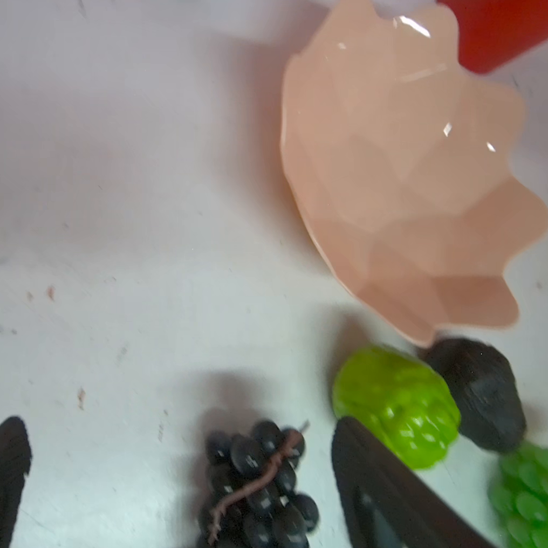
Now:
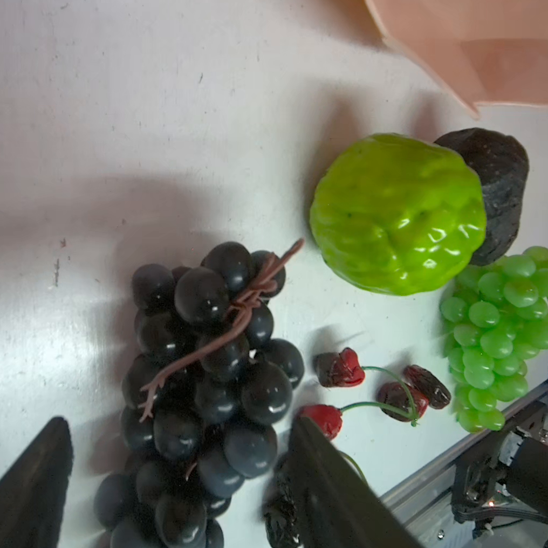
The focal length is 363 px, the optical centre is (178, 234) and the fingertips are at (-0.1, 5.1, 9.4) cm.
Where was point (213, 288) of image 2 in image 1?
[254, 450]
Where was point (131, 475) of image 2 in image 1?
out of view
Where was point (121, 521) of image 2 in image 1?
out of view
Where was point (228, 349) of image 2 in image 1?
[263, 493]
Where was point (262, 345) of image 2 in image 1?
[287, 493]
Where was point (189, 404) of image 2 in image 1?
[241, 535]
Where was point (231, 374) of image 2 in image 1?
[266, 512]
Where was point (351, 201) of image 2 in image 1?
[354, 394]
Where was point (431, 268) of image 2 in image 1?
[415, 450]
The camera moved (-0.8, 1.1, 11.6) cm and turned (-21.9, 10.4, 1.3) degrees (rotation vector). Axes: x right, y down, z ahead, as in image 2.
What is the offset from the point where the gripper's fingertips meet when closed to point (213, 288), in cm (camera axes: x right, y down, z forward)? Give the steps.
Same point in image 1: (254, 450)
Lens distortion: small
Without the rotation = (254, 450) rotated by (21.9, -10.4, -1.3) degrees = (184, 287)
Parallax in x = 184 - 213 = -29 px
Pixels from centre = 184 - 178 = 6 px
Depth = (focal length · move right - pixels from centre · move ahead) / parallax = (363 · (-0.8) - 6 · 11.6) / (-29) = (-290.4 - 69.6) / (-29) = -360 / (-29) = 12.4 cm
Right of the camera = (x - centre x) · depth / focal length = (213 - 178) · 12.4 / 363 = 1.2 cm
Down from the camera = (y - centre y) · depth / focal length = (288 - 234) · 12.4 / 363 = 1.8 cm
Offset = (right, down, depth) - fingertips = (1.2, 1.8, 12.4) - (-0.1, 5.1, 9.4) = (1.3, -3.3, 3.0) cm
Would the fingertips close on that exact spot? no
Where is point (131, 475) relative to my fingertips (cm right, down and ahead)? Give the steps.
Same point in image 1: out of view, so can't triangulate
Depth by eye ≈ 14.6 cm
Right of the camera ≈ -1.9 cm
Down from the camera ≈ 9.1 cm
Offset = (right, down, depth) - fingertips = (-1.9, 9.1, 14.6) - (-0.1, 5.1, 9.4) = (-1.8, 4.0, 5.2) cm
Would the fingertips close on that exact spot? no
